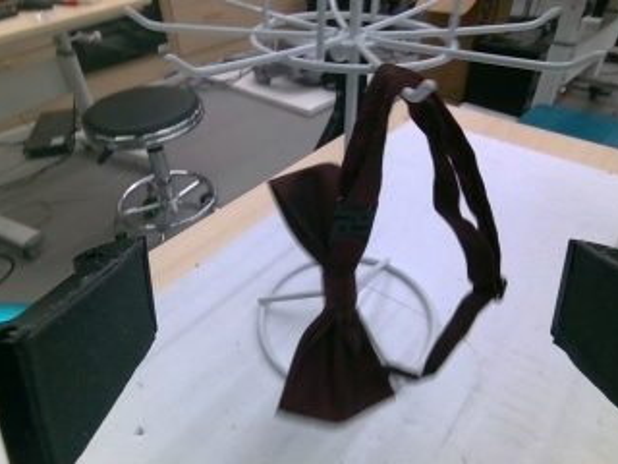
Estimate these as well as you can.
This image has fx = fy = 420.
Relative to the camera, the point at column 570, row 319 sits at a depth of 0.1 m.
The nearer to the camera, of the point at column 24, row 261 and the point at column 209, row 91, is the point at column 24, row 261.
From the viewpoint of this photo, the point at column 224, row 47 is 2.7 m away.
